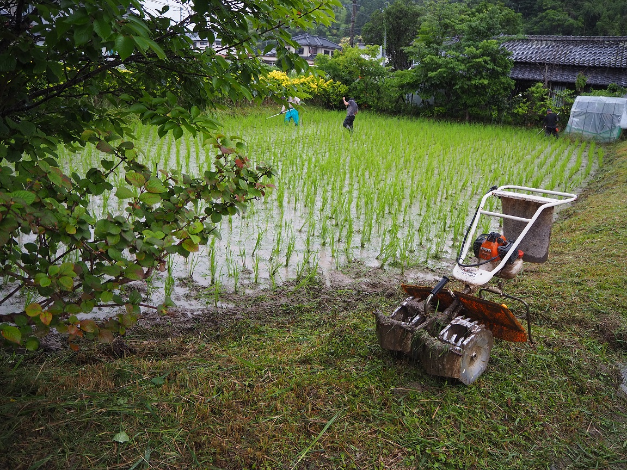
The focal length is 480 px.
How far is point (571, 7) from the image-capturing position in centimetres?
2558

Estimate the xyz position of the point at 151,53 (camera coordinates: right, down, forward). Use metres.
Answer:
(-0.69, -0.77, 2.04)

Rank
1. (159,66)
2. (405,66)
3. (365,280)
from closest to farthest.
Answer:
(159,66) < (365,280) < (405,66)

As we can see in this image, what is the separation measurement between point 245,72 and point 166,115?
38cm

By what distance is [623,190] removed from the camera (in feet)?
20.3

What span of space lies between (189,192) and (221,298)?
4.78 feet

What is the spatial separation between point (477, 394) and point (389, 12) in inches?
933

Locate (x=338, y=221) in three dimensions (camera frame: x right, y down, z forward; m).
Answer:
(0.25, -0.13, 4.86)

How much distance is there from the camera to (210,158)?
6387 mm

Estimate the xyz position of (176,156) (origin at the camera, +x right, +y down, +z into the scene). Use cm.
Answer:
(-189, -108, 670)

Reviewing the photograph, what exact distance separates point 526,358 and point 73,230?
2286mm

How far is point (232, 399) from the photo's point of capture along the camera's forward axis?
2111mm

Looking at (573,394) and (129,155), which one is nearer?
(129,155)

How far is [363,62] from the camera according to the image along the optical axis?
17125 millimetres

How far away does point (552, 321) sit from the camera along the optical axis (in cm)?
300

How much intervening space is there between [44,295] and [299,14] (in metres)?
1.47

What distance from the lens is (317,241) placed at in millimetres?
4402

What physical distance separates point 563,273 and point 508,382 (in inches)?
64.2

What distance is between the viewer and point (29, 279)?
155 centimetres

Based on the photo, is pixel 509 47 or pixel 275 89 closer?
pixel 275 89

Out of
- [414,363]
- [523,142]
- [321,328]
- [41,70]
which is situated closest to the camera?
[41,70]

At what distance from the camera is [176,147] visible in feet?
25.6
